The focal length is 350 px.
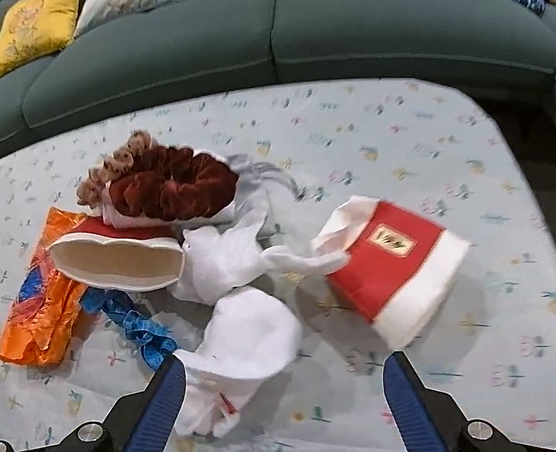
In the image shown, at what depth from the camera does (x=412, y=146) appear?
308mm

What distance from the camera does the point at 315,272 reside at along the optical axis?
0.201 m

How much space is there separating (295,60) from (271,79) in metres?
0.076

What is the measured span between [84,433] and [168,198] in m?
0.176

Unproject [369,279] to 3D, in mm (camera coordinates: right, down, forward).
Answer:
(54, 31, 202)

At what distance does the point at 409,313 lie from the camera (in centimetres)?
18.0

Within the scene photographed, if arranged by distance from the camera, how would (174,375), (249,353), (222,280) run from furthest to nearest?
(222,280)
(249,353)
(174,375)

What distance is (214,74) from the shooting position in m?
0.735

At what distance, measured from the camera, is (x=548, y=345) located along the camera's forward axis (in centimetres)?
18.2

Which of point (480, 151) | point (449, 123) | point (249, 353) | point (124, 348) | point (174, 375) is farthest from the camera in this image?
point (449, 123)

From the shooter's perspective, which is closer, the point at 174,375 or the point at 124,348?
the point at 174,375

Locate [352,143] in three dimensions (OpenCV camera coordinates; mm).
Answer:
(68, -77, 319)

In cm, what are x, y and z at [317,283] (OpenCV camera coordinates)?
(2.7, 3.9, 24.1)

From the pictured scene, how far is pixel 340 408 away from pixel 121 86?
822mm

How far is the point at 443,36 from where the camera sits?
0.629m

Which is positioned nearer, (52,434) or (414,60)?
(52,434)

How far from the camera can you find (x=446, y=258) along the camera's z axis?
0.637 feet

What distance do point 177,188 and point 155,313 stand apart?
9.4cm

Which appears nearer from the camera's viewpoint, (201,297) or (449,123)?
(201,297)

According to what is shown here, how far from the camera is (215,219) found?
0.247 m

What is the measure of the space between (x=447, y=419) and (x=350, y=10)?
2.608ft

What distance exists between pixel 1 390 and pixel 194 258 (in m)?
0.231

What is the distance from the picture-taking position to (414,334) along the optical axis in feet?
0.605
